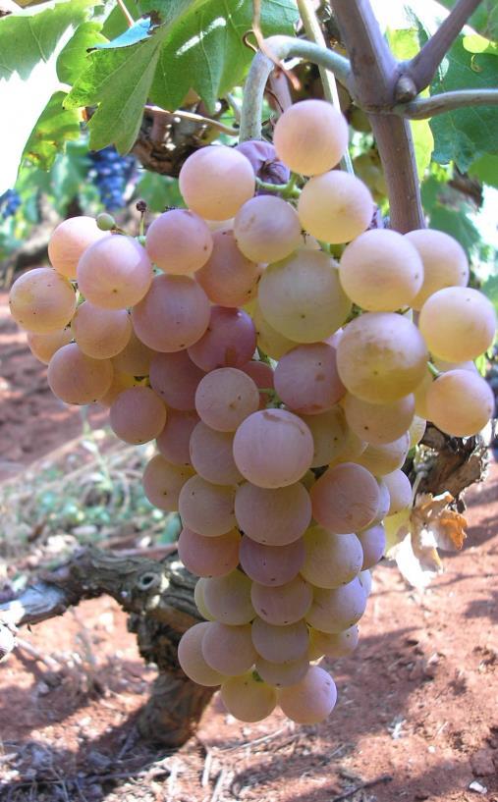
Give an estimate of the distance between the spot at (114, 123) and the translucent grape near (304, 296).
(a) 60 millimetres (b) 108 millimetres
b
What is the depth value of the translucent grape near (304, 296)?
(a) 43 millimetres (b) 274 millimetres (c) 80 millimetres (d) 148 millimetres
b
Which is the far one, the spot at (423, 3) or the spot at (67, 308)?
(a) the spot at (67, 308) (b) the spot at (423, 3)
b
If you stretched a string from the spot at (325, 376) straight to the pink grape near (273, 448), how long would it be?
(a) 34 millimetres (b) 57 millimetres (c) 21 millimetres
c
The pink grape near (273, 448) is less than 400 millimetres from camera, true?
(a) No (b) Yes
b
